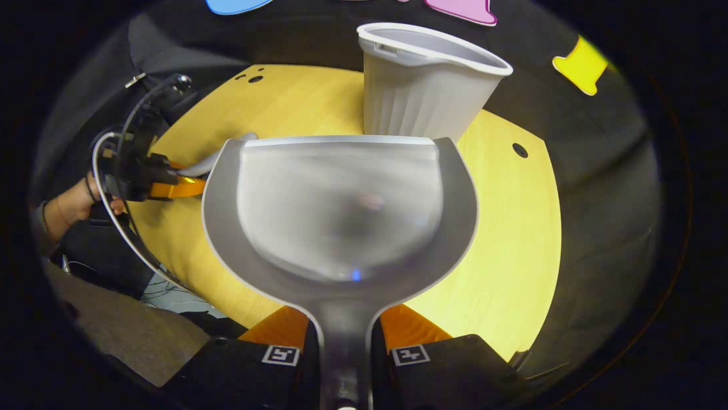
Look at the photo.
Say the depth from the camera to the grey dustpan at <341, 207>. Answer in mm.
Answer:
Its depth is about 159 mm.
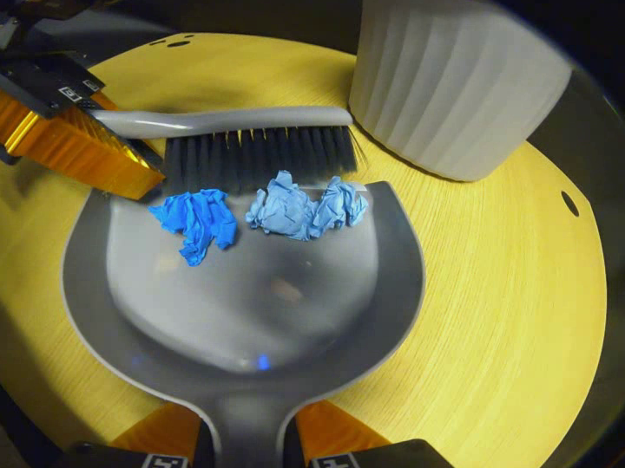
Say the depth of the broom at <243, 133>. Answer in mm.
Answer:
Its depth is about 169 mm.
